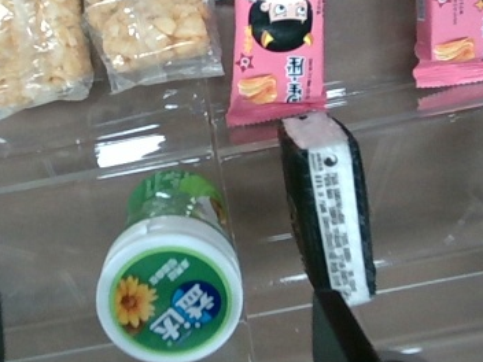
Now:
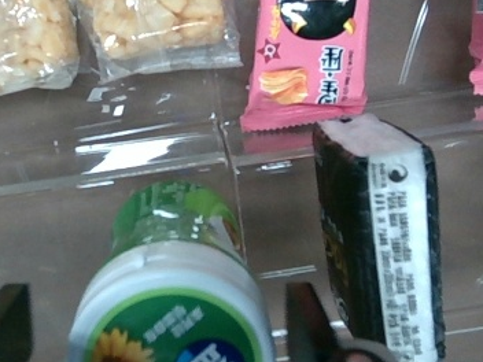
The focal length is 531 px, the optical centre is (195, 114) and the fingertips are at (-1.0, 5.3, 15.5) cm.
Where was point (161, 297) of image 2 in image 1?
[159, 253]
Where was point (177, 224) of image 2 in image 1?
[174, 203]
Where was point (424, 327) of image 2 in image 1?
[357, 271]
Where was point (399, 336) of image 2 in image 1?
[340, 278]
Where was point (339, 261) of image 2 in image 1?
[297, 225]
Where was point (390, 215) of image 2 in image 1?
[327, 191]
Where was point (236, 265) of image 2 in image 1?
[215, 231]
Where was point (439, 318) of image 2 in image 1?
[370, 265]
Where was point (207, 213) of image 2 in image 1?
[198, 194]
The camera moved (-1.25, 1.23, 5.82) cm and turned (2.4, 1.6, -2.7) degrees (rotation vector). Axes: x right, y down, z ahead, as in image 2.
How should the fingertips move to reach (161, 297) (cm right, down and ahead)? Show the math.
In image 1: (159, 253)
Lens distortion: small
Without the rotation = (159, 253) rotated by (-2.4, -1.6, 2.7) degrees = (136, 275)
Parallax in x = 136 - 161 = -25 px
Pixels from centre = 136 - 195 = -59 px
Depth = (focal length * move right - pixels from centre * move ahead) / parallax = (531 * (-1.25) - (-59) * 5.82) / (-25) = (-663.75 - (-343.38)) / (-25) = -320.37 / (-25) = 12.8 cm
Right of the camera = (x - centre x) * depth / focal length = (161 - 195) * 12.8 / 531 = -0.8 cm
Down from the camera = (y - centre y) * depth / focal length = (297 - 114) * 12.8 / 531 = 4.4 cm
From the fingertips = (right, down, depth) - fingertips = (-0.8, 4.4, 12.8) - (-1.0, 5.3, 15.5) = (0.2, -0.9, -2.7) cm
Would closing now pinch that exact spot? maybe
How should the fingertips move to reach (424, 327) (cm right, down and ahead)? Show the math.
In image 1: (357, 271)
Lens distortion: small
Without the rotation = (357, 271) rotated by (-2.4, -1.6, 2.7) degrees = (335, 301)
Parallax in x = 335 - 424 = -89 px
Pixels from centre = 335 - 195 = 140 px
Depth = (focal length * move right - pixels from centre * move ahead) / parallax = (531 * (-1.25) - 140 * 5.82) / (-89) = (-663.75 - 814.8) / (-89) = -1478.55 / (-89) = 16.6 cm
Right of the camera = (x - centre x) * depth / focal length = (424 - 195) * 16.6 / 531 = 7.2 cm
Down from the camera = (y - centre y) * depth / focal length = (327 - 114) * 16.6 / 531 = 6.7 cm
From the fingertips = (right, down, depth) - fingertips = (7.2, 6.7, 16.6) - (-1.0, 5.3, 15.5) = (8.2, 1.4, 1.1) cm
Would closing now pinch that exact spot? no
